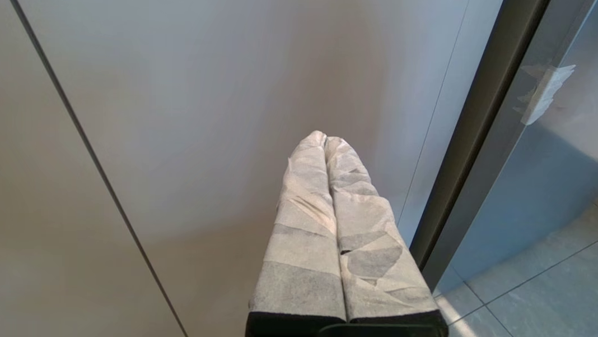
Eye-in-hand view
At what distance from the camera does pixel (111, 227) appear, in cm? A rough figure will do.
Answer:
The distance from the camera to pixel (111, 227) is 42 cm.
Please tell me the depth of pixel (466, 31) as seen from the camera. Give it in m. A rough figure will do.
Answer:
Pixel (466, 31) has a depth from the camera of 0.49 m.
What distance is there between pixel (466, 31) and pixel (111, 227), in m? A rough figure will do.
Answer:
distance from pixel (466, 31) to pixel (111, 227) is roughly 0.51 m
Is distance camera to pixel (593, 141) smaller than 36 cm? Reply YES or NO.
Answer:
NO
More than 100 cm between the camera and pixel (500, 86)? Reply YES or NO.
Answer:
NO
